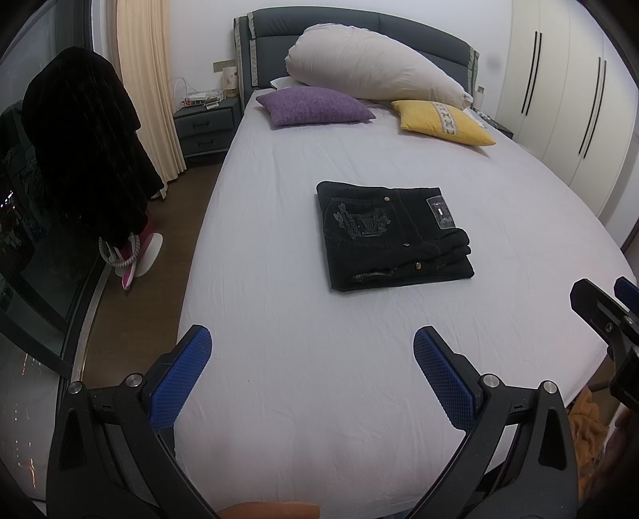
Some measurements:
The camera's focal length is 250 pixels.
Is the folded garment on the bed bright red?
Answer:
No, the folded garment is black.
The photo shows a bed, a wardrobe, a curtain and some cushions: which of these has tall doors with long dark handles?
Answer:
Wardrobe
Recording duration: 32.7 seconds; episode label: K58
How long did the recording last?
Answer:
The recording lasted 32.7 seconds.
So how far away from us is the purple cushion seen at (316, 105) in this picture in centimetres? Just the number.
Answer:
87.5
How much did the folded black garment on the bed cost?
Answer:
Can't tell from the photo.
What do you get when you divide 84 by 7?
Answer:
Dividing 84 by 7 gives 12.
